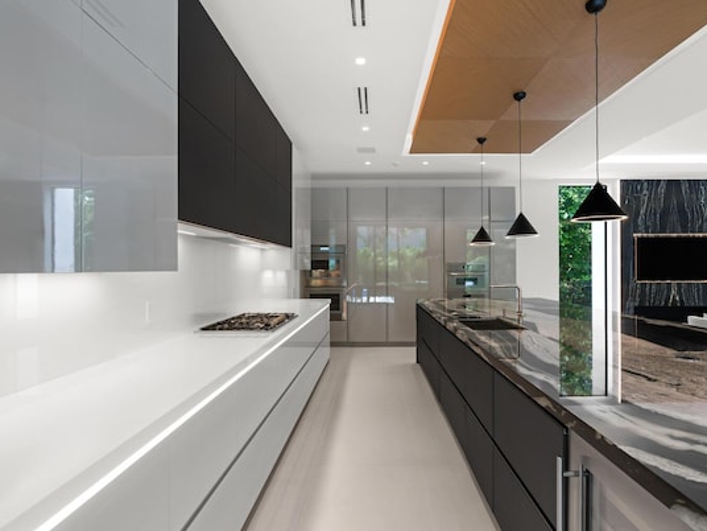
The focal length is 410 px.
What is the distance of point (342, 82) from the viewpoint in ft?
10.5

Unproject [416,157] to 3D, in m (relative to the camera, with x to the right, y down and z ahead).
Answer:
(0.85, -1.44, 5.43)

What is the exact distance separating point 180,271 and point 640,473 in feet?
8.12

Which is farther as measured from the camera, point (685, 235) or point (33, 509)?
point (685, 235)

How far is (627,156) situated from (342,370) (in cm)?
515

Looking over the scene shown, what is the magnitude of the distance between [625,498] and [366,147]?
4473 mm

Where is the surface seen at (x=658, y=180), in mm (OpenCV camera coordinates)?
(5010, -1394, 6433)

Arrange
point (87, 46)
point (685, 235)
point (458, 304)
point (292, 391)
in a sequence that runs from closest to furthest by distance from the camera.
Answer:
point (87, 46) < point (292, 391) < point (458, 304) < point (685, 235)

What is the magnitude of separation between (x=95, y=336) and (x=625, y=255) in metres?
7.28

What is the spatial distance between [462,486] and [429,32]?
2693mm

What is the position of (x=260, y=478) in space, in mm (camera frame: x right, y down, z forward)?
(-474, 1095, 2130)

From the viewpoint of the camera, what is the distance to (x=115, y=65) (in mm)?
1395

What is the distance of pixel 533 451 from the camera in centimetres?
137

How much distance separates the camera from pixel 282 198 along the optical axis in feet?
13.7

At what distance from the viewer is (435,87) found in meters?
2.94

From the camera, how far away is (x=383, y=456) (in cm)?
267

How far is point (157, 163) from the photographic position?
168 cm

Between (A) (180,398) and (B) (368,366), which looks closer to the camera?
(A) (180,398)

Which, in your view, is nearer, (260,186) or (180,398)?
(180,398)

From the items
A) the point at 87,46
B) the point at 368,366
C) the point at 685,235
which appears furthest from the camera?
the point at 685,235

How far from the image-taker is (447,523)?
6.48ft

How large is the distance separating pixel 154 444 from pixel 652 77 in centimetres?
374

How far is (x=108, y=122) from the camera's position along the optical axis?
1359 mm
